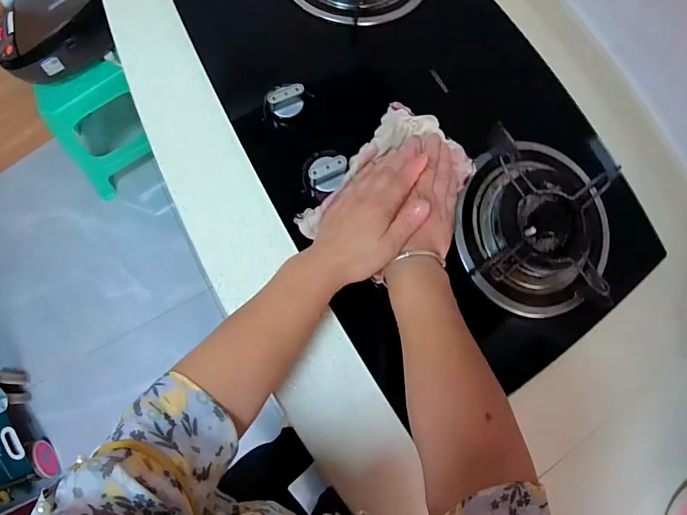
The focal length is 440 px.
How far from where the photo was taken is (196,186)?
1.552ft

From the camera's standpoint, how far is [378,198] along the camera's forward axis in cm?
41.8

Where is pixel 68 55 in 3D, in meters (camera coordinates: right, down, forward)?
(-0.701, -0.481, 0.866)

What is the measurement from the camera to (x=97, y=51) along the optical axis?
2.854 feet

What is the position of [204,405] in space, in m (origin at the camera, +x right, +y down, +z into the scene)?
(-0.102, 0.110, 0.302)

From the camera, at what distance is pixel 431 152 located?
0.473m

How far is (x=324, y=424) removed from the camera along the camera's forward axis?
1.439ft

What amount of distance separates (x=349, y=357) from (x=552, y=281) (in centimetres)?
25.3

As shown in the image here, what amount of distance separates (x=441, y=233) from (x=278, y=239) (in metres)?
0.170

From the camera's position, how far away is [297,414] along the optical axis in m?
0.443

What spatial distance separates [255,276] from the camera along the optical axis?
45.8 centimetres

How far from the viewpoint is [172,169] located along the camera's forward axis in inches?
18.80

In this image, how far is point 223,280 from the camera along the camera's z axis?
45.9 centimetres

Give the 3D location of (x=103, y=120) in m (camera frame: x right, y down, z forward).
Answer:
(-0.836, -0.447, 1.309)
